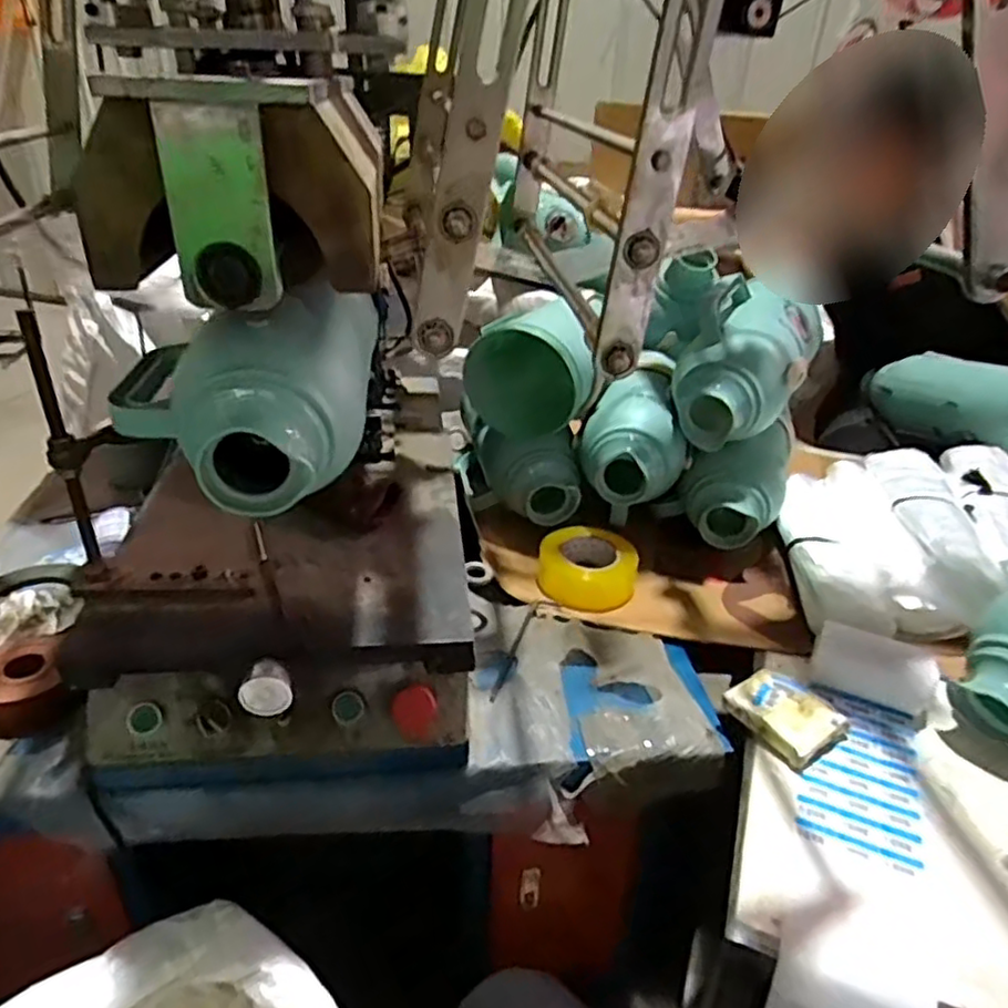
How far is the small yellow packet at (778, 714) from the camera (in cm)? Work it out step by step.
Opposite edges: (747, 678), (827, 751)
Real size ≈ 11.3 cm
Size in pixels = √((827 − 747)² + (751 − 678)²) = 108 px
Focal length ≈ 720 px
Depth = focal length × real size / size in pixels = 720 × 11.3 / 108 = 75.3 cm
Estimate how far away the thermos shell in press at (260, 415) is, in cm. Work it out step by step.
Opposite edges: (109, 399), (368, 399)
Real size ≈ 21.2 cm
Size in pixels = 368 − 109 = 259 px
Depth = focal length × real size / size in pixels = 720 × 21.2 / 259 = 58.9 cm
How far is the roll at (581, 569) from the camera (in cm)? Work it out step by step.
Opposite edges: (537, 569), (638, 569)
Real size ≈ 13.4 cm
Size in pixels = 638 − 537 = 101 px
Depth = focal length × real size / size in pixels = 720 × 13.4 / 101 = 95.5 cm
